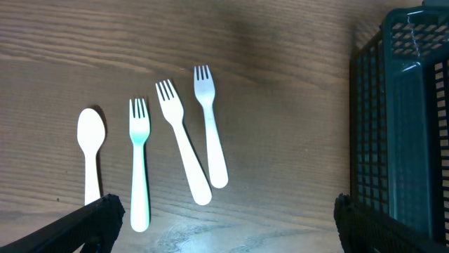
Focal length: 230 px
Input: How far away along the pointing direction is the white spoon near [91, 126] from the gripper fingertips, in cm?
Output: Around 18.3 centimetres to go.
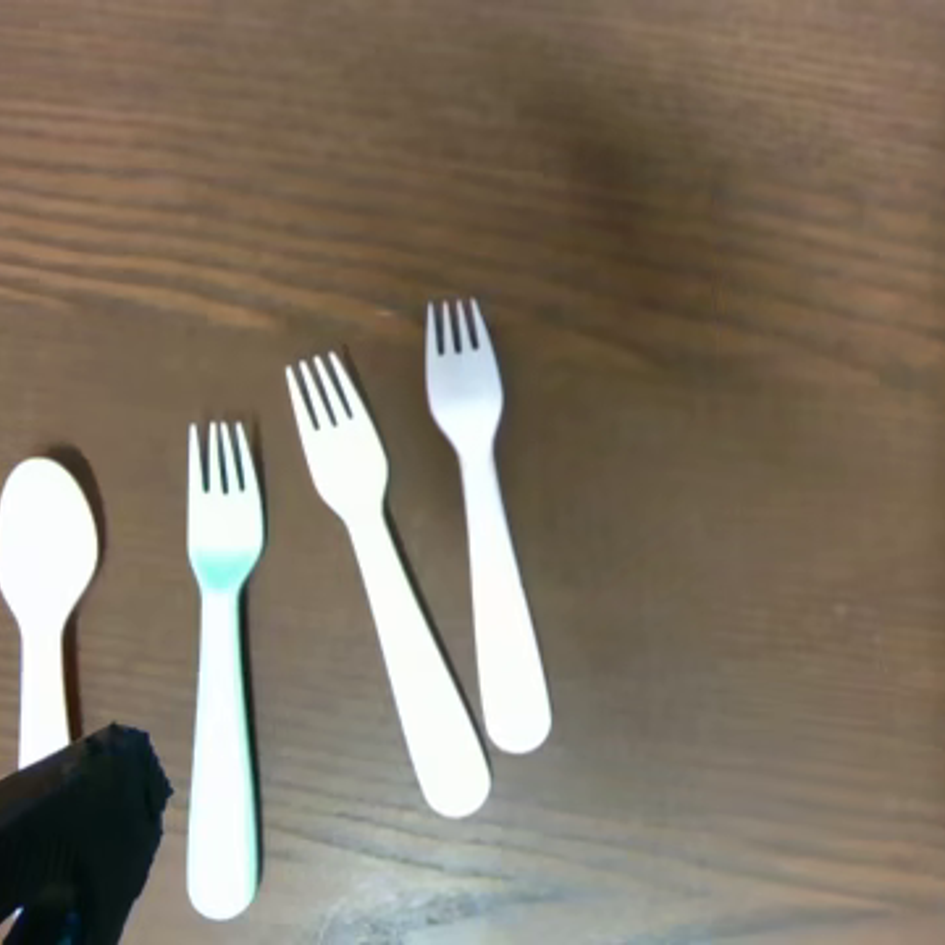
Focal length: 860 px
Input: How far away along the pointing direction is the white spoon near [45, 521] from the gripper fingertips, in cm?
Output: Around 18.0 centimetres to go.
